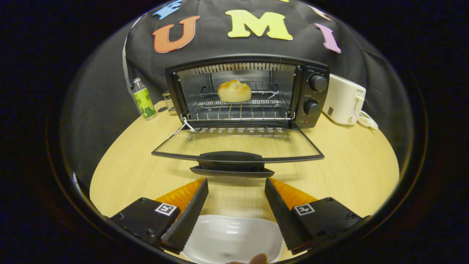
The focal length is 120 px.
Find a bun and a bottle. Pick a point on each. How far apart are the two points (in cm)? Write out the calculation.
Bun: at (234, 91), depth ≈ 21.2 cm
Bottle: at (143, 99), depth ≈ 33.1 cm
Difference across the image ≈ 36.0 cm
Depth difference = 33.1 − 21.2 = 11.9 cm
Total distance = √(difference across the image² + depth difference²) = √(36.0² + 11.9²) = 37.9 cm
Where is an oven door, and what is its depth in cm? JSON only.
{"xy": [238, 145], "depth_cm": 25.7}
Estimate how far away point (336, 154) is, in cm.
19.9
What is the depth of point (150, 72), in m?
0.467
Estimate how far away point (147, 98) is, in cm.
34.3
